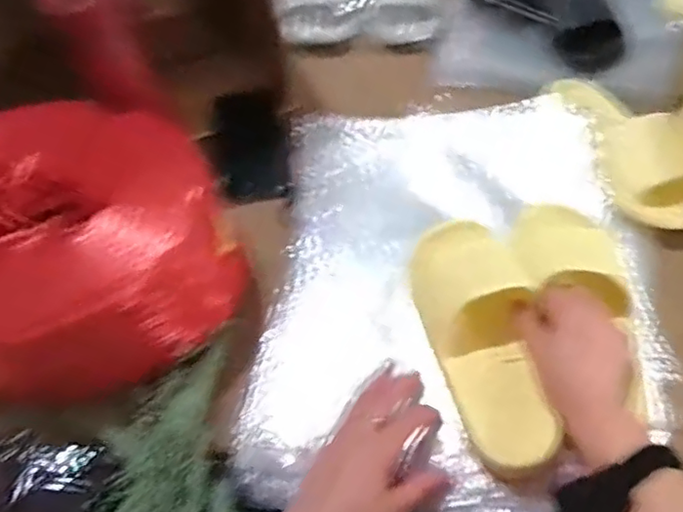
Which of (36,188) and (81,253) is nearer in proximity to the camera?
(81,253)

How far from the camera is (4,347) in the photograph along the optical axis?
514mm

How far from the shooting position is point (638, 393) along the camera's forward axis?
1.574 ft

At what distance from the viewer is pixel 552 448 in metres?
0.464

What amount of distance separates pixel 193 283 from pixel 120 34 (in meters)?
0.298

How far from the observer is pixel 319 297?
58.9 centimetres

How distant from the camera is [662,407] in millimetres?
474

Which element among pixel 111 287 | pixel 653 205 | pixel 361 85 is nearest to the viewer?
pixel 111 287

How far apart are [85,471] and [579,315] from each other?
1.415ft

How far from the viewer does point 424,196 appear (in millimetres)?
662

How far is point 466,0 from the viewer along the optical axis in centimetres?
86.1

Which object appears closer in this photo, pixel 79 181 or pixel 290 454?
pixel 290 454

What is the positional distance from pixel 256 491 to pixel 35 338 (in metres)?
0.206

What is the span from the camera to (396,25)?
882 millimetres

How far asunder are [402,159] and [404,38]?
28.1 centimetres

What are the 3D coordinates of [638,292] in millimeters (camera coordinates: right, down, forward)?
(288, 34, 541)

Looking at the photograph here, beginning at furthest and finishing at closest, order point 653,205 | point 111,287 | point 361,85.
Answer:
point 361,85 > point 653,205 > point 111,287

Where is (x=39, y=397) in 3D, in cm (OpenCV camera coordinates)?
(-24.5, 12.1, 57.2)

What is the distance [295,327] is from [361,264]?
8.6 cm

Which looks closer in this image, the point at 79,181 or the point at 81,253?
the point at 81,253

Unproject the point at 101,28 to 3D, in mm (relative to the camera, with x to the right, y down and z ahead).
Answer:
(-225, -223, 677)

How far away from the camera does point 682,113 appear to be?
2.002 feet

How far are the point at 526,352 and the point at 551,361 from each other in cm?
4.0
